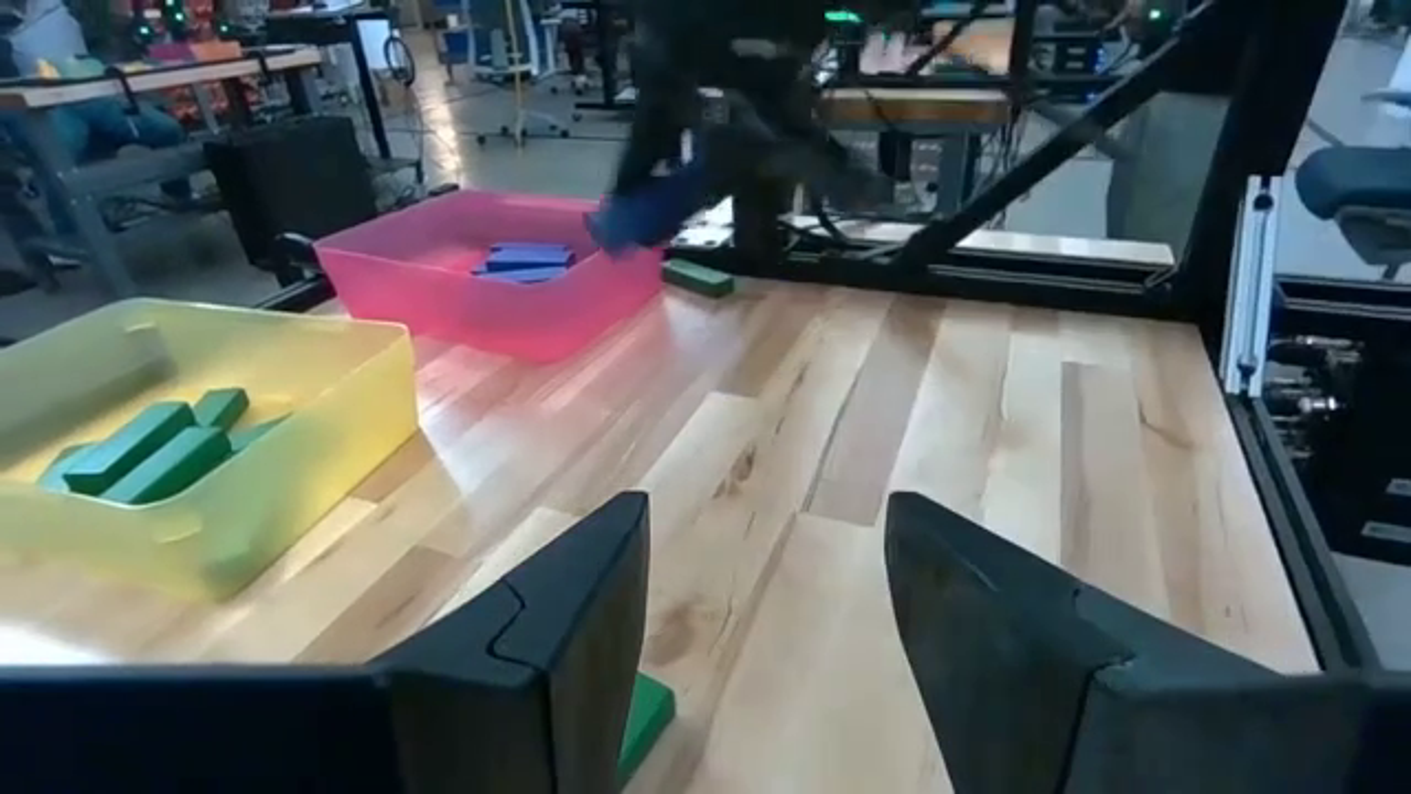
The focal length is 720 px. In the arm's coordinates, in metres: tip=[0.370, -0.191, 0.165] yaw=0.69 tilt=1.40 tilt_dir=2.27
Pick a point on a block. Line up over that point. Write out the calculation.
Block: pixel (629, 215)
Where the gripper would land: below the image
Gap right in the image ≈ -0.053 m
Gap up in the image ≈ 0.269 m
Image right, in the arm's axes = (cos(yaw), sin(yaw)) = (cos(0.69), sin(0.69)) = (0.771, 0.637)
Image up, in the arm's axes = (-sin(yaw), cos(yaw)) = (-0.637, 0.771)
Move = gap right × image right + gap up × image up = -0.053 × (0.771, 0.637) + 0.269 × (-0.637, 0.771) = (-0.212, 0.174) m
New position = tip + move = (0.370, -0.191) + (-0.212, 0.174) = (0.158, -0.017) m
Length of the move = √((-0.212)² + 0.174²) = 0.274 m
Already lined up (within 0.02 m)? 0.274 ≥ 0.02, so no
